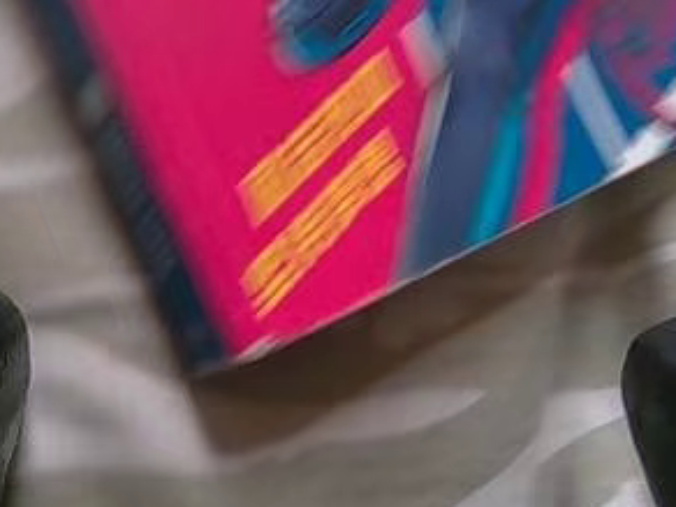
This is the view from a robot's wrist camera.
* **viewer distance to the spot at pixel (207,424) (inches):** 4.1
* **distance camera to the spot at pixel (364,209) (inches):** 4.5
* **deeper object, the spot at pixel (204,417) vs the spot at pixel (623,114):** spot at pixel (623,114)
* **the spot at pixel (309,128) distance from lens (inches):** 4.4
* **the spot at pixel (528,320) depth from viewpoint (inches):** 5.0
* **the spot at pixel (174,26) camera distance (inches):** 4.2
